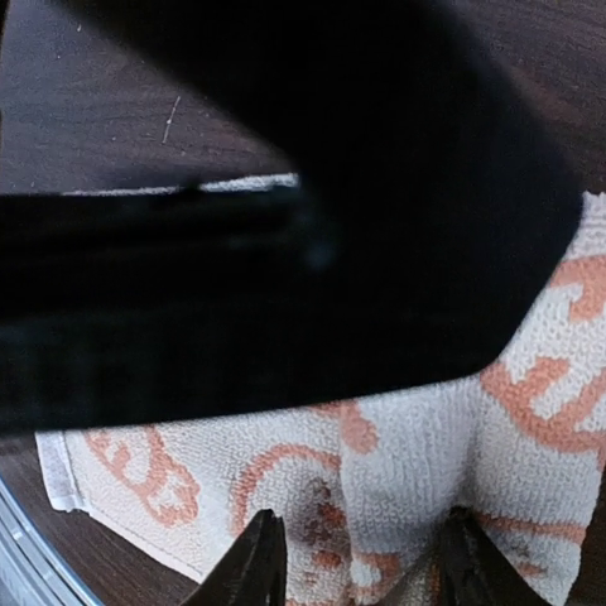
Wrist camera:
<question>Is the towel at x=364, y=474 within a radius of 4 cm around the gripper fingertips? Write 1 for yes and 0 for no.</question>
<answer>1</answer>
